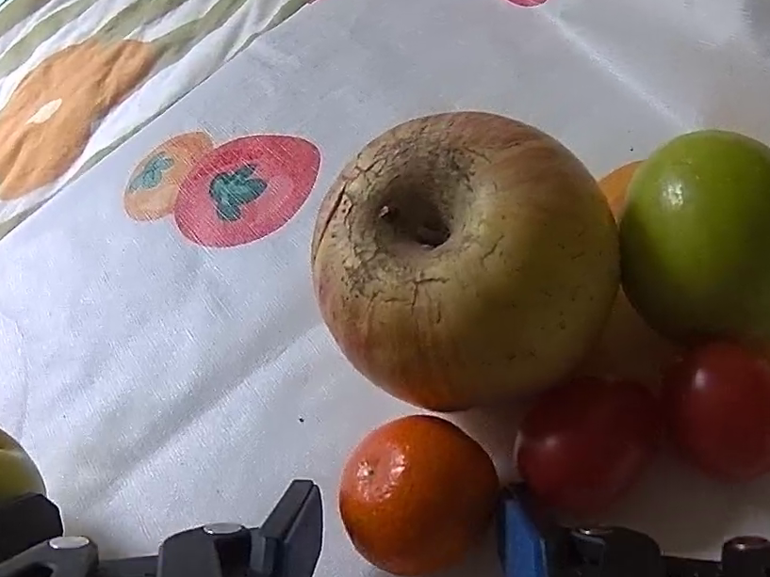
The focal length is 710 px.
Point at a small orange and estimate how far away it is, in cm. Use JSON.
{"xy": [420, 489], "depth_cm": 12.9}
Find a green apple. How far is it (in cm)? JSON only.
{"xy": [719, 221], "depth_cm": 14.0}
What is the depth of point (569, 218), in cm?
14.2
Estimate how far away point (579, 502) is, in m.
0.148
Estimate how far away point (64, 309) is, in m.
0.254
